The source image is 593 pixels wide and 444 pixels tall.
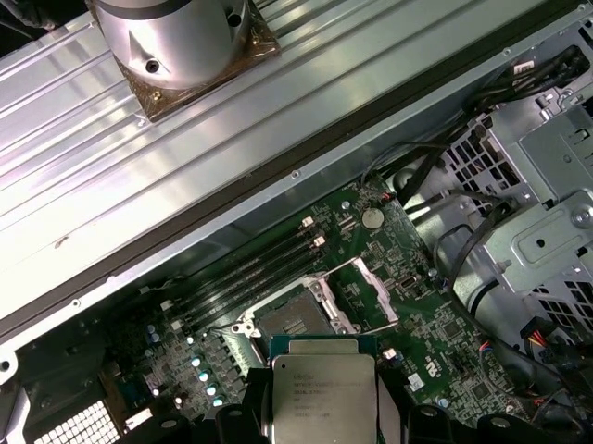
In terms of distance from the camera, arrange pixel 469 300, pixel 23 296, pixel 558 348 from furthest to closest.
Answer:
pixel 23 296, pixel 469 300, pixel 558 348

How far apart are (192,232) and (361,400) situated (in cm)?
11.9

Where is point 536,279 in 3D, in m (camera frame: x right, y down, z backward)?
(0.168, 0.037, -0.254)

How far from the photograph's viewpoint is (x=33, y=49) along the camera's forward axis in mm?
404

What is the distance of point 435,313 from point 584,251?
0.407 feet

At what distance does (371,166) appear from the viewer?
0.320 meters

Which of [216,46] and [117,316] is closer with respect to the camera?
[117,316]

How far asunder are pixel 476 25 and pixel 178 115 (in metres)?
0.327

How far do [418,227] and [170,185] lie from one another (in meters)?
0.255

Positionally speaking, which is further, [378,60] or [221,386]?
[378,60]

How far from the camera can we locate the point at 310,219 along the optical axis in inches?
12.94

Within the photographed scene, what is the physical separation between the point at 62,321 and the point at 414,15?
1.373 ft

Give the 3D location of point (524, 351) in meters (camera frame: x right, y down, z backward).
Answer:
(0.213, 0.117, -0.337)

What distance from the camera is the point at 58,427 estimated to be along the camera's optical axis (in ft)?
0.813

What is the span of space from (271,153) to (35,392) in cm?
27.2

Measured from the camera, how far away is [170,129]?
389 mm

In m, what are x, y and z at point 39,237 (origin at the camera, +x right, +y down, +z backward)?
(-0.269, 0.011, -0.378)

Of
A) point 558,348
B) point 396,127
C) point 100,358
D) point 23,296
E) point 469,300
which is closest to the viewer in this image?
point 396,127

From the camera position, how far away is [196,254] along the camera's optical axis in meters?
0.297

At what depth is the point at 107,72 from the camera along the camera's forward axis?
1.311 ft

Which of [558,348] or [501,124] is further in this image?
[501,124]

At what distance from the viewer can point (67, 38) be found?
40.6 cm

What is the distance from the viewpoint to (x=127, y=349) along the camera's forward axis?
339mm
